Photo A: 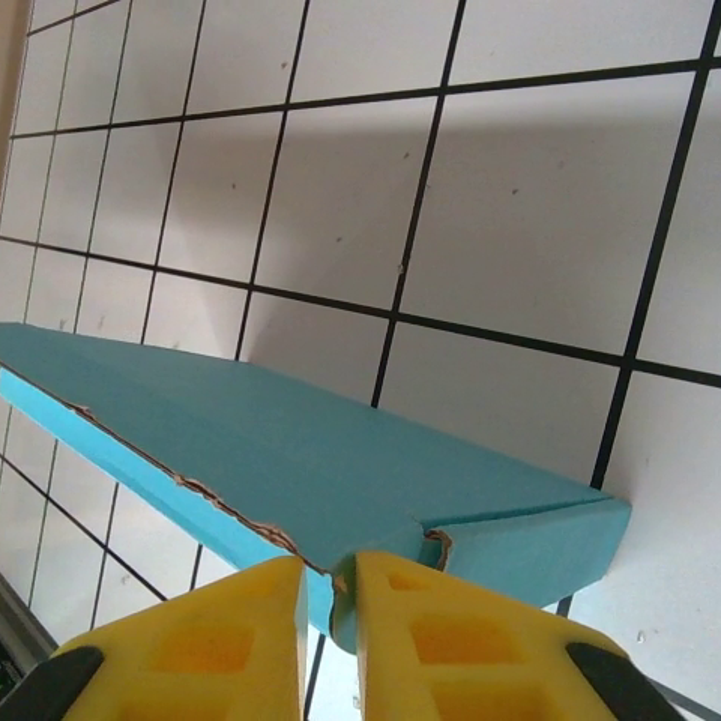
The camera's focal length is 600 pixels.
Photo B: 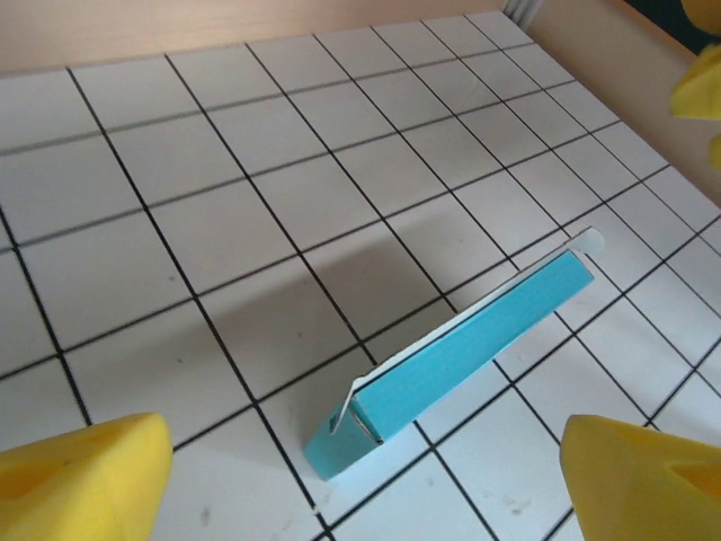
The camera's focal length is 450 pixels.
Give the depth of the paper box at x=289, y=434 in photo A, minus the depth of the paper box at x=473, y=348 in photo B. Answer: -8.9 cm
